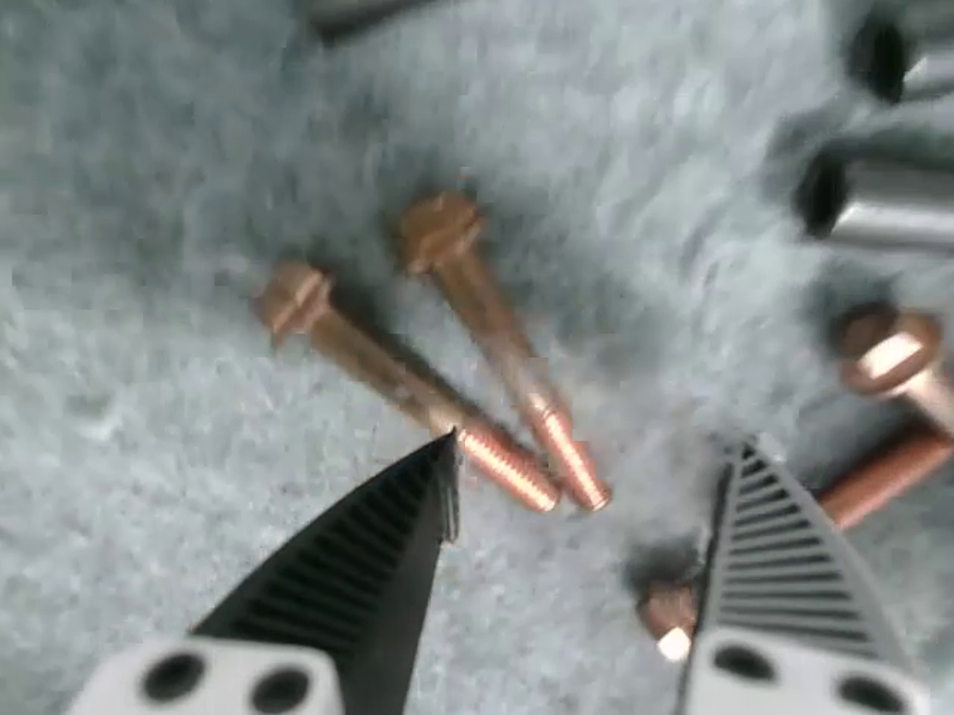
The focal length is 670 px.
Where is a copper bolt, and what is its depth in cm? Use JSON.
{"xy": [295, 298], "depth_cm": 12.4}
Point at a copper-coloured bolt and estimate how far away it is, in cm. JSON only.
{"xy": [441, 227], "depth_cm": 12.8}
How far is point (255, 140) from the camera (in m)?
0.13
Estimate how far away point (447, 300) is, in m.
0.14
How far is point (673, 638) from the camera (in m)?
0.15
